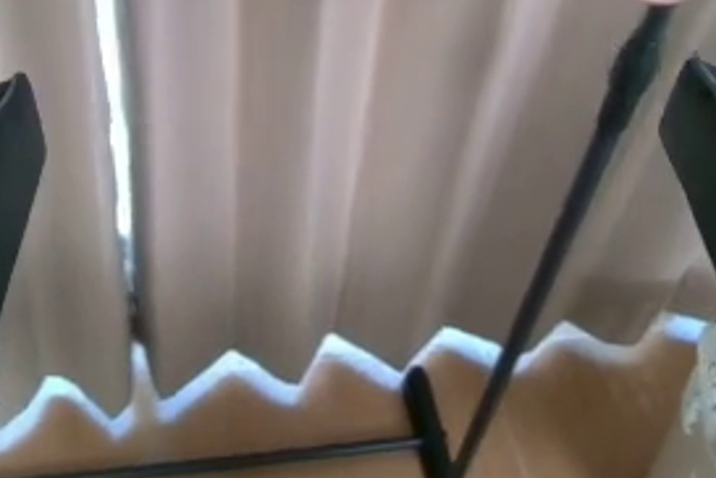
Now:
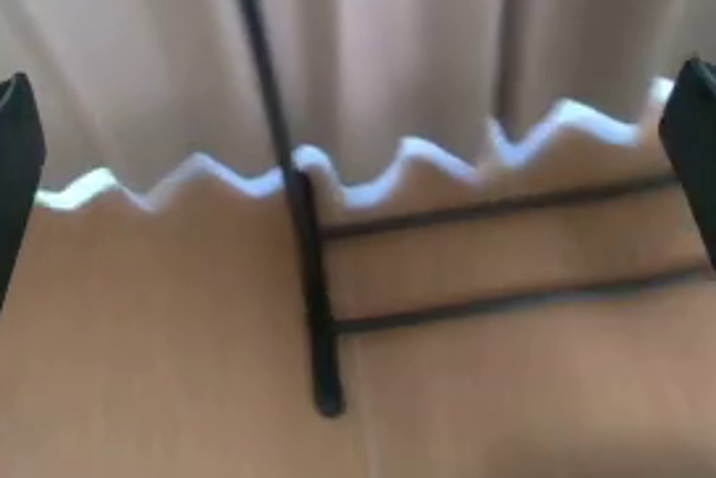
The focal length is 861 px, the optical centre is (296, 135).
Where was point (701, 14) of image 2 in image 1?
[358, 279]
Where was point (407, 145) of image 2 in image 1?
[51, 391]
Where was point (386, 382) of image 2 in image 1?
out of view
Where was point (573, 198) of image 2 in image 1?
[218, 467]
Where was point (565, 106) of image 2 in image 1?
[227, 360]
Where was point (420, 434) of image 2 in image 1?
out of view
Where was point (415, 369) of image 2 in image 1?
out of view
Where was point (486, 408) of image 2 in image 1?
out of view
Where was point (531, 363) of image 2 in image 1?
out of view
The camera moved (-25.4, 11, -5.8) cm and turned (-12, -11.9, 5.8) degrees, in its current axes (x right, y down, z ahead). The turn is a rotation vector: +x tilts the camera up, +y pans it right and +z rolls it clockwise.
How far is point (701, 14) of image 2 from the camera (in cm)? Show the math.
Match in image 1: (358, 279)
Lens distortion: small
Without the rotation = (358, 279) rotated by (12, 11.9, -5.8) degrees = (547, 83)
Disparity in x = 547 - 701 = -154 px
Pixels from centre = 547 - 296 = 251 px
Depth = (focal length · move right - pixels from centre · move ahead) / disparity = (861 · (-25.4) - 251 · (-5.8)) / (-154) = (-21869.4 - (-1455.8)) / (-154) = -20413.6 / (-154) = 132.6 cm
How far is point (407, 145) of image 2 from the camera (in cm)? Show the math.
Match in image 1: (51, 391)
Lens distortion: small
Without the rotation = (51, 391) rotated by (12, 11.9, -5.8) degrees = (258, 211)
Disparity in x = 258 - 407 = -149 px
Pixels from centre = 258 - 296 = -38 px
Depth = (focal length · move right - pixels from centre · move ahead) / disparity = (861 · (-25.4) - (-38) · (-5.8)) / (-149) = (-21869.4 - 220.4) / (-149) = -22089.8 / (-149) = 148.3 cm
